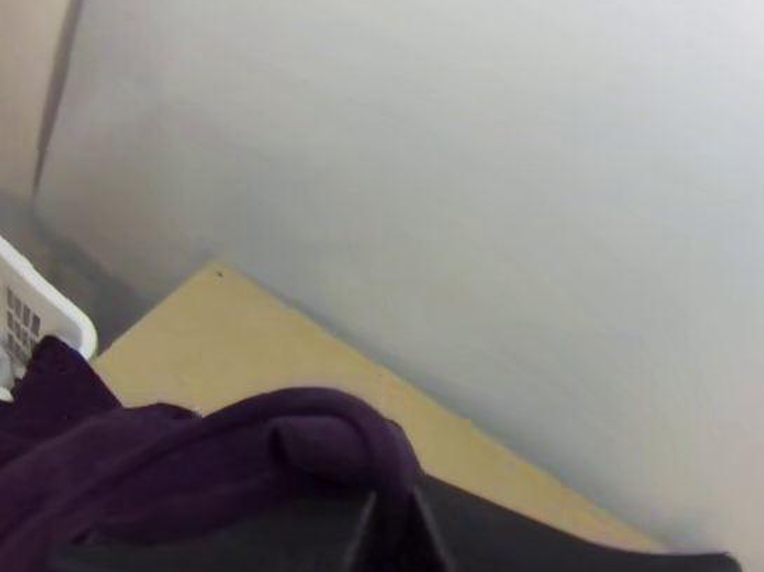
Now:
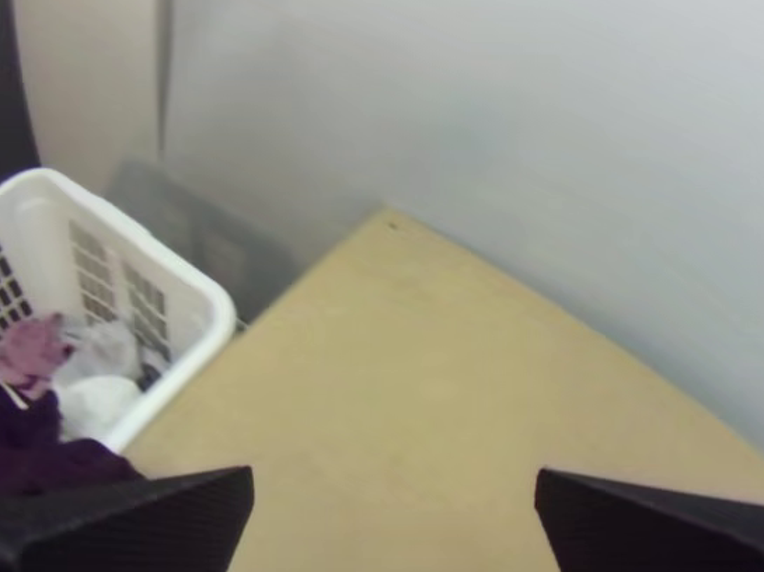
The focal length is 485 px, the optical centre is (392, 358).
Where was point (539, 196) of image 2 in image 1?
[333, 257]
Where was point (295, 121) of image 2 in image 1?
[151, 181]
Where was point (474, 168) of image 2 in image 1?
[285, 233]
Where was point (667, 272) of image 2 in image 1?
[434, 317]
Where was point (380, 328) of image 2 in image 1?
[204, 354]
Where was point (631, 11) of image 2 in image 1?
[417, 119]
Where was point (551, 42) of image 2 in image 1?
[353, 140]
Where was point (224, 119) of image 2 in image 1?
[94, 171]
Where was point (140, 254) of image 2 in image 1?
[21, 280]
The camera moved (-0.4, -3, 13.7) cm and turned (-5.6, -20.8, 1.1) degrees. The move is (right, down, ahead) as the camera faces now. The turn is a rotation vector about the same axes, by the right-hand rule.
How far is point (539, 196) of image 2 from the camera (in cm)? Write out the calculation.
In image 1: (333, 257)
Lens distortion: too large to triangulate
Depth ≈ 44.0 cm
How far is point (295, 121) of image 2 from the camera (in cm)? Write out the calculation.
In image 1: (151, 181)
Lens distortion: too large to triangulate
Depth ≈ 51.0 cm
